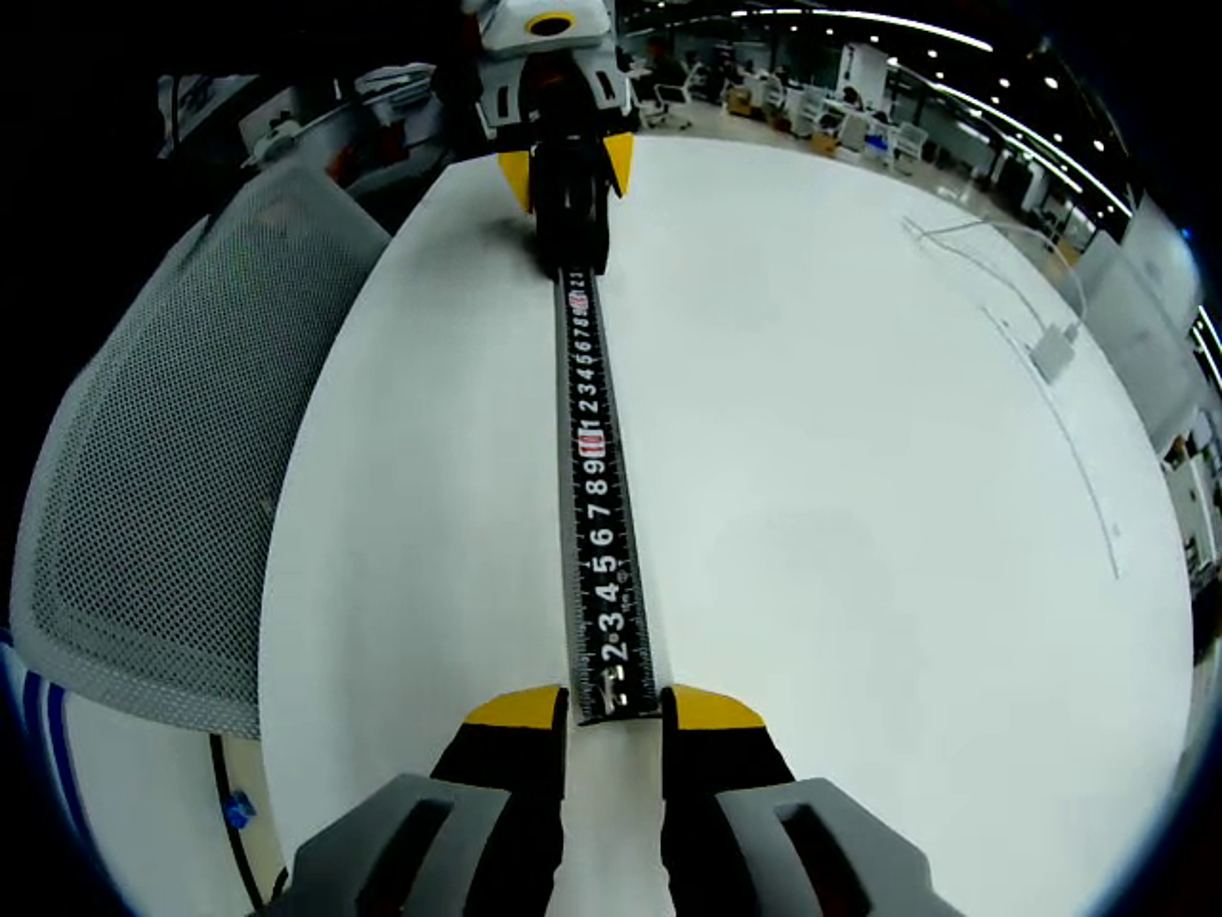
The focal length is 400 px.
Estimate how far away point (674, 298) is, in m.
0.21
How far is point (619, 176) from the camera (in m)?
0.21
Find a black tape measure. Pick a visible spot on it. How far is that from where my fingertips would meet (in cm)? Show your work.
Where the fingertips would meet: pixel (628, 669), depth ≈ 12.5 cm
Black tape measure: pixel (608, 635), depth ≈ 12.7 cm
Ahead = object depth − fingertip depth = 12.7 − 12.5 = 0.2 cm
Right of the fingertips ≈ -0.7 cm
Down from the fingertips ≈ -1.2 cm
Straight-line distance = √(ahead² + right² + down²) = √(0.2² + (-0.7)² + (-1.2)²) = 1.4 cm
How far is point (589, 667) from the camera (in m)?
0.12
